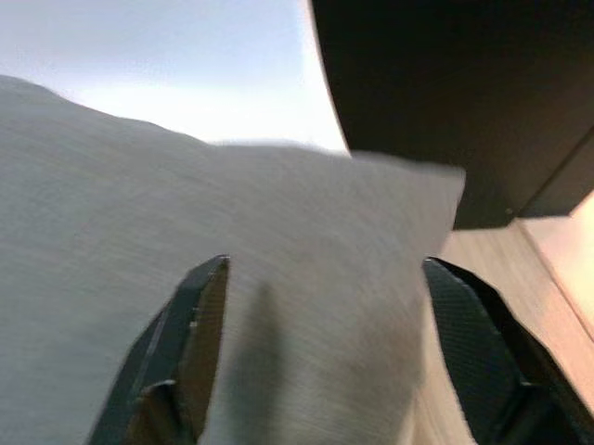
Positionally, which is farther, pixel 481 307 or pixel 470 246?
pixel 470 246

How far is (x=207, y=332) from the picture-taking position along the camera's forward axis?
8.5cm

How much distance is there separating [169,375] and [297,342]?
0.286 ft

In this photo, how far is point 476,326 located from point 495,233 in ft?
2.882

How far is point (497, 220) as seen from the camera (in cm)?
84.0

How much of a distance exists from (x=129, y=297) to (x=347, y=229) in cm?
10.0

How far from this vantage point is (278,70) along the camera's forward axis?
31.8 centimetres

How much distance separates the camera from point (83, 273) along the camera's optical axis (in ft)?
0.444

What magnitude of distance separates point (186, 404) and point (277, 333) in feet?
0.207

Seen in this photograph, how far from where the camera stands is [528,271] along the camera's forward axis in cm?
81.9

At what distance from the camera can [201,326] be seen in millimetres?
82

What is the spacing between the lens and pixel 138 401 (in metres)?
0.065

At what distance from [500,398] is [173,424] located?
6.5 centimetres

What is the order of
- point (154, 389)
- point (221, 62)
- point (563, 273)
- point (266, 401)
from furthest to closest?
point (563, 273)
point (221, 62)
point (266, 401)
point (154, 389)

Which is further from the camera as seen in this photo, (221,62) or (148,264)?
(221,62)

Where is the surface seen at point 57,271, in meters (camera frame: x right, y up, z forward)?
(-0.084, -0.018, 0.132)

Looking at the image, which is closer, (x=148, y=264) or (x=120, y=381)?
(x=120, y=381)

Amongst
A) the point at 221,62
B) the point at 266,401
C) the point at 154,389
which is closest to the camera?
the point at 154,389

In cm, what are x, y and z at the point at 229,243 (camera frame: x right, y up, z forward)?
(-2.8, -1.0, 15.9)

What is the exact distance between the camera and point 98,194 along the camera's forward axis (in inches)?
6.06

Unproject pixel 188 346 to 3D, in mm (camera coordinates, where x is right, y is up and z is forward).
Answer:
(-21, -25, 74)

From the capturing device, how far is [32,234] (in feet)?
0.453
